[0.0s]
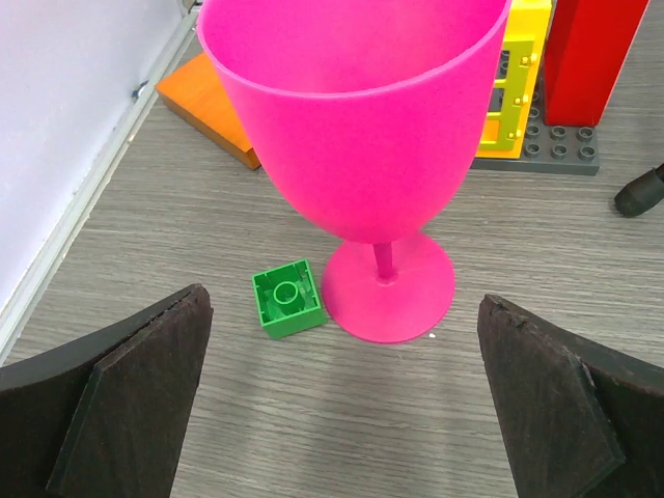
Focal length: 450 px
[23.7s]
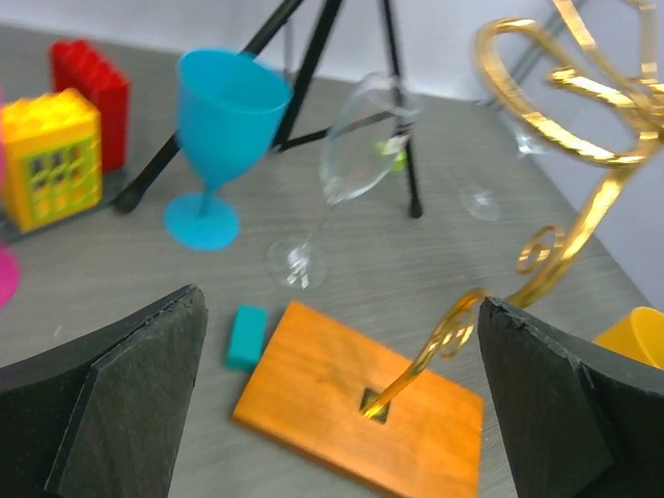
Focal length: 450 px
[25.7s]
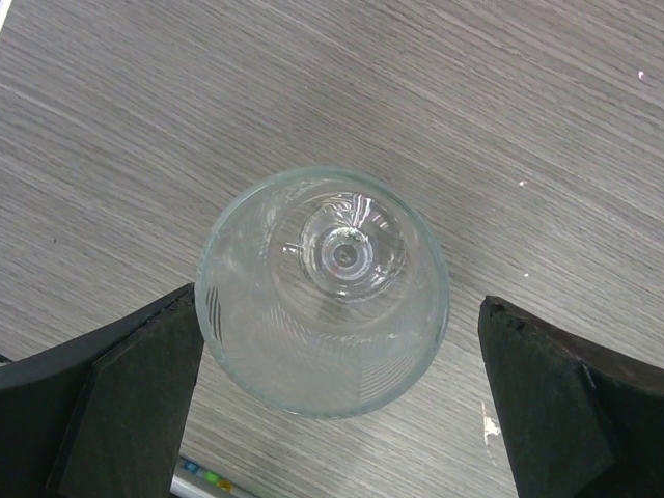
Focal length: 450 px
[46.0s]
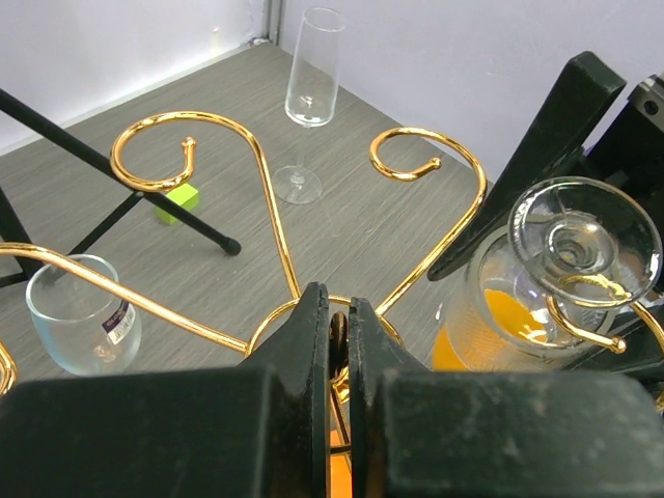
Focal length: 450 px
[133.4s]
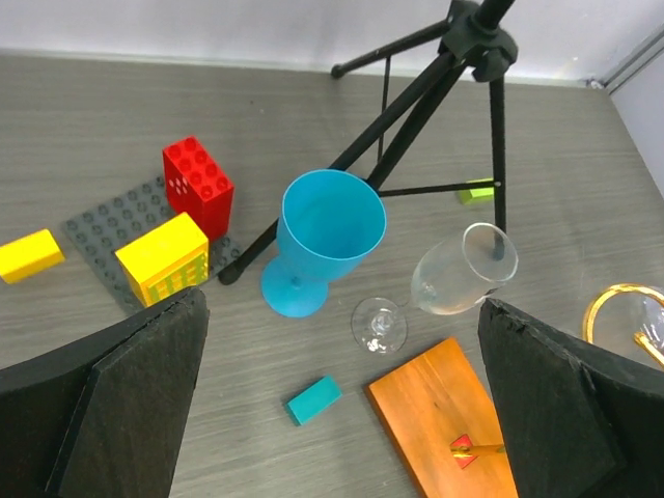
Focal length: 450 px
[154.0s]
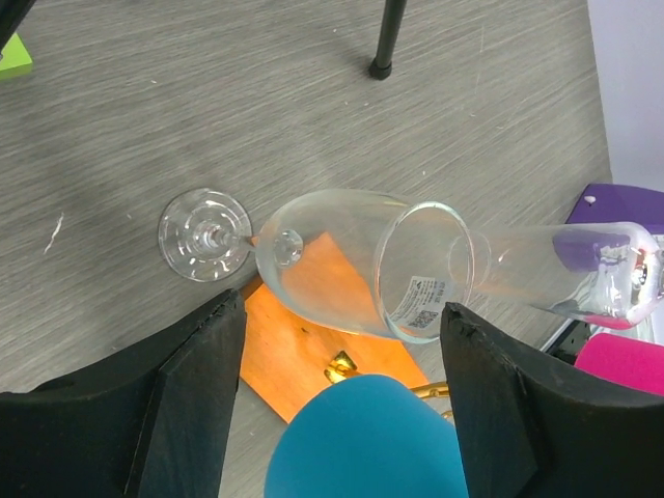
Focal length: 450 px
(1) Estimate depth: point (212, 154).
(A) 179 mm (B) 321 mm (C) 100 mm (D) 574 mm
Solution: B
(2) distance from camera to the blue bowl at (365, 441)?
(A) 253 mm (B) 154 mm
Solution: B
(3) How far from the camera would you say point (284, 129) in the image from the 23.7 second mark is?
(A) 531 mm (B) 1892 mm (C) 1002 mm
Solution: A
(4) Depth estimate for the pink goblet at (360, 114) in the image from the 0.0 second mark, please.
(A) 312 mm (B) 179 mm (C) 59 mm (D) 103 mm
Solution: D
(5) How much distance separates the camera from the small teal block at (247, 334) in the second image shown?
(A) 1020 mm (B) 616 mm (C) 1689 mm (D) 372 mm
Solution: D
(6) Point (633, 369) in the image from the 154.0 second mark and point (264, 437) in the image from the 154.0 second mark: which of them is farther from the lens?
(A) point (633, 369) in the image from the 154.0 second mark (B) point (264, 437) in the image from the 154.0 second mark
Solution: B
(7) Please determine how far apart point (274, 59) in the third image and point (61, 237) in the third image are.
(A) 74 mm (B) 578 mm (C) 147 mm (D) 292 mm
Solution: C
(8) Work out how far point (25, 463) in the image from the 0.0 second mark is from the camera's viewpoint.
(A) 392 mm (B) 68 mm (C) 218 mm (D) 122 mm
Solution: B
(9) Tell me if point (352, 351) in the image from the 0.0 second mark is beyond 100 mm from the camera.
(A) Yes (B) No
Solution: A
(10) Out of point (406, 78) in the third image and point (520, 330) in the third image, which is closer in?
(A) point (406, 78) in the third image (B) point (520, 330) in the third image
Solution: B
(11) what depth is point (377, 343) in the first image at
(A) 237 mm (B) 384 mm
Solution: A
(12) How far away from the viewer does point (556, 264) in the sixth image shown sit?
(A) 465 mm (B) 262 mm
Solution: B
